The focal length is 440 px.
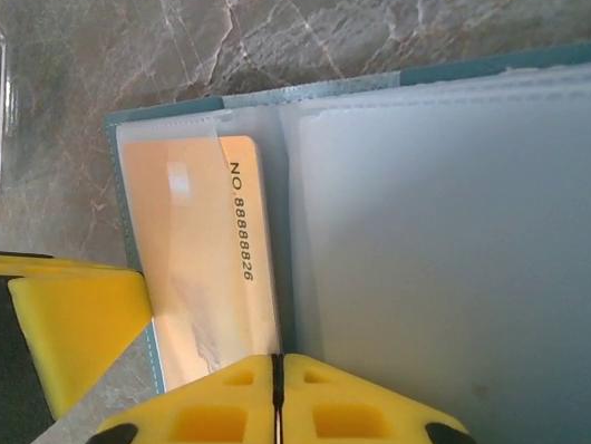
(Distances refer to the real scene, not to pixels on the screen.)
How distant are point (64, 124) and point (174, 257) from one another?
3.98 inches

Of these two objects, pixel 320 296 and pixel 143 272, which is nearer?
pixel 320 296

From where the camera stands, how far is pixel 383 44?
0.245ft

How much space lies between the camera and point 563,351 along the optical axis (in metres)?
0.060

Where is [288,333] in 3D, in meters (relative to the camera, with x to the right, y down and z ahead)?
(-0.002, 0.024, 0.094)

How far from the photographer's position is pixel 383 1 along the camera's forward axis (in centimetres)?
7.3

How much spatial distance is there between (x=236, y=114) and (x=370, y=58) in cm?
2.9

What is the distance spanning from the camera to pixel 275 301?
9.2 cm

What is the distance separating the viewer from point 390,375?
8.0 centimetres

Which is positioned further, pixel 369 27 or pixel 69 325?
pixel 69 325

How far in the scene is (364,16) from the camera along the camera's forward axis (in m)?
0.076

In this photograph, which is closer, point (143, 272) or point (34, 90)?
point (143, 272)

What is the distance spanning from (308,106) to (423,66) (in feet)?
0.069

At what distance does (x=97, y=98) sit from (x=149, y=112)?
0.038 meters

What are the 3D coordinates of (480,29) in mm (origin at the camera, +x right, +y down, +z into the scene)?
(27, -28, 64)

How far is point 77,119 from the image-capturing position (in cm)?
16.4

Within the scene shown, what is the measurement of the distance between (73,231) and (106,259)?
0.106 feet

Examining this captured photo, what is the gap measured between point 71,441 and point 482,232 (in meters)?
0.290

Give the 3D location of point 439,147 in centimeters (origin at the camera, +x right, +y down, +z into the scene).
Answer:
(2.1, -1.1, 6.5)

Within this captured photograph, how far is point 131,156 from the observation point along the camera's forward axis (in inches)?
4.55

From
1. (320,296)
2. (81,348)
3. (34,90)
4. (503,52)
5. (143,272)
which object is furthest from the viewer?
(34,90)

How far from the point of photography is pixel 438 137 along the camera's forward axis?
64 millimetres

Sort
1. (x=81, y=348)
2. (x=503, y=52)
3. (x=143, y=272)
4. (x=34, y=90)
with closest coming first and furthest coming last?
(x=503, y=52) → (x=81, y=348) → (x=143, y=272) → (x=34, y=90)
